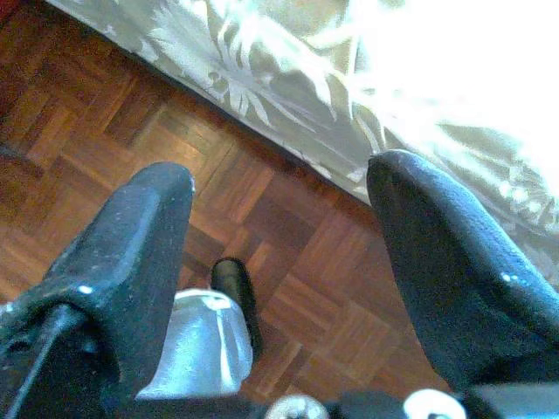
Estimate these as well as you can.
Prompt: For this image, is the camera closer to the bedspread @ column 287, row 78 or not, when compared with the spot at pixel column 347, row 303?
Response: Yes

